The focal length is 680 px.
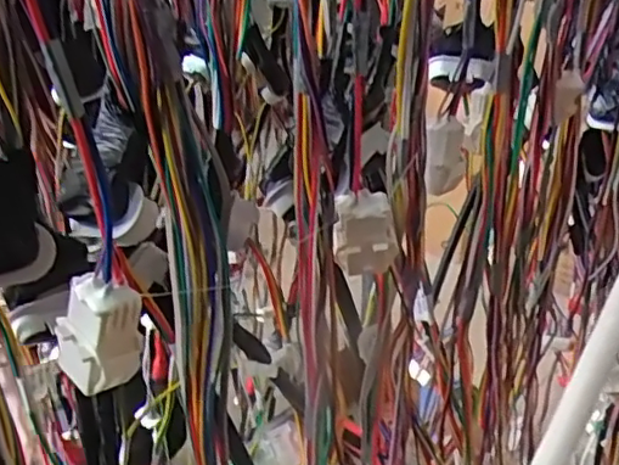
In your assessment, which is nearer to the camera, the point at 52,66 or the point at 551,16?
the point at 52,66

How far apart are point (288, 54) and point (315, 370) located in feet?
1.928

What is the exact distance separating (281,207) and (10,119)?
0.551 ft

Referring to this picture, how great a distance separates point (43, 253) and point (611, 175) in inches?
16.01

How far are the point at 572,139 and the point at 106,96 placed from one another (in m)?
0.293

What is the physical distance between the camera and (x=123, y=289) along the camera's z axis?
19.6 cm

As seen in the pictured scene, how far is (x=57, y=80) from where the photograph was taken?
170 mm

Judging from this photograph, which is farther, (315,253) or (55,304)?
(55,304)

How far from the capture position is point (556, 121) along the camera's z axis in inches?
15.89

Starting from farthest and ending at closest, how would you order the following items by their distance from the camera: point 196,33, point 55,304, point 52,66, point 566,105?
point 196,33, point 566,105, point 55,304, point 52,66

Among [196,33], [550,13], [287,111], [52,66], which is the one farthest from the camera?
[287,111]

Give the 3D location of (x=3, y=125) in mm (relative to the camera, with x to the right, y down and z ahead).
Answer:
(-115, -40, 257)

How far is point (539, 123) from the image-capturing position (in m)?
0.397

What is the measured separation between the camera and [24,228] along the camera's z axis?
26.6 cm

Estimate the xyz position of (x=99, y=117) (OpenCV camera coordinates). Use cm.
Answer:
(-8.8, -4.8, 28.5)

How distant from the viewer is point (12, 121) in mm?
258

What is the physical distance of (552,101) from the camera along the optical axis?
0.393 metres

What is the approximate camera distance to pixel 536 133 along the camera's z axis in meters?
0.397

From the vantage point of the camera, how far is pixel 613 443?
2.762 ft

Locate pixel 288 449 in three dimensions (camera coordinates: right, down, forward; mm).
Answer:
(-29, 302, 948)

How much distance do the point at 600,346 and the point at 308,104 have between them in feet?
0.458

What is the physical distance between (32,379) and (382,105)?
0.244 meters

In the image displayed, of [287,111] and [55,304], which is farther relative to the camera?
[287,111]
